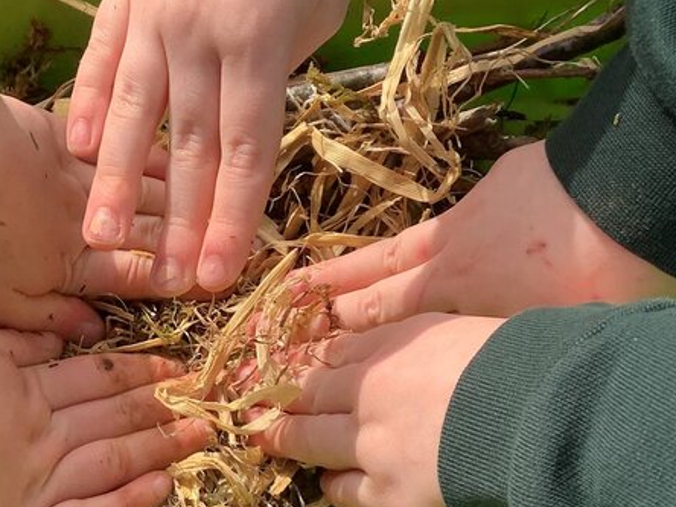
[request] distance camera the stick @ (532, 58)
A) 21 inches B) 71 inches C) 32 inches D) 48 inches
[reply] A)
